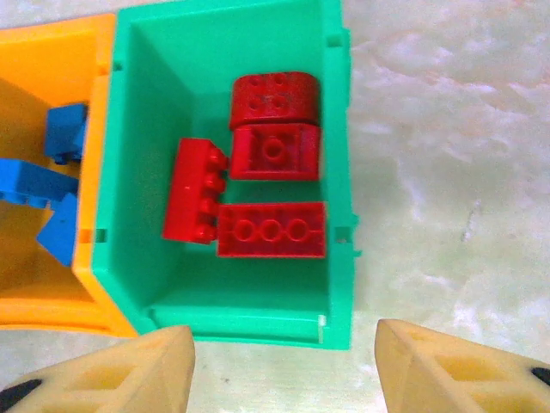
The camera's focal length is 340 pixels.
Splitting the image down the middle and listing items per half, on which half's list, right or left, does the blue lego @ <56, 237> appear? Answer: left
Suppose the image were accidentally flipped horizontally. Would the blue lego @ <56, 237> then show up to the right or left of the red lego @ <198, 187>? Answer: right
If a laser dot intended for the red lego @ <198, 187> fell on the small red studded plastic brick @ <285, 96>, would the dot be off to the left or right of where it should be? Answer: right
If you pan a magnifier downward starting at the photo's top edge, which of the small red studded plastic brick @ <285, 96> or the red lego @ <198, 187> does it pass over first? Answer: the small red studded plastic brick
